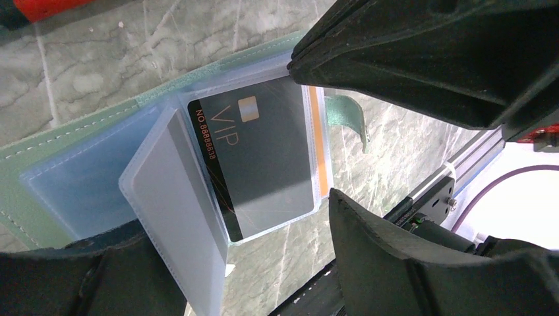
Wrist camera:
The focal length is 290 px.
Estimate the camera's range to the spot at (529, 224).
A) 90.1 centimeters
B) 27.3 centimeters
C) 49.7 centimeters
C
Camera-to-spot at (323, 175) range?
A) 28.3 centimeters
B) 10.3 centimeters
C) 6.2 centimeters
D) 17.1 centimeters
D
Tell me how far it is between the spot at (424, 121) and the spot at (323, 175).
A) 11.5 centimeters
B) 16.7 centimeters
B
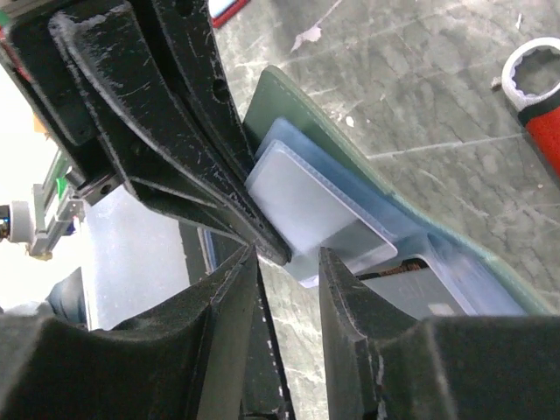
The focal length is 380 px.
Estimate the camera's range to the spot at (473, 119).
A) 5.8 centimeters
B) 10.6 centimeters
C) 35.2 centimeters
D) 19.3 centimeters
D
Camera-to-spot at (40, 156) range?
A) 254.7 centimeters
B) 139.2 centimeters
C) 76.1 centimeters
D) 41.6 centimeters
A
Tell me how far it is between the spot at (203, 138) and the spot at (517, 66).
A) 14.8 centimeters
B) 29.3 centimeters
A
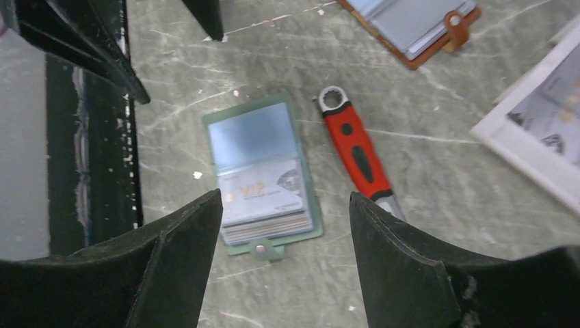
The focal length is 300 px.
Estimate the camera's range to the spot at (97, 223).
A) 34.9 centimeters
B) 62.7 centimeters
A
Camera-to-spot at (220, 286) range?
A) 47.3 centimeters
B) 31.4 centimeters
B
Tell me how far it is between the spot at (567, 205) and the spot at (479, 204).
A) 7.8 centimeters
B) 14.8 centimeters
A
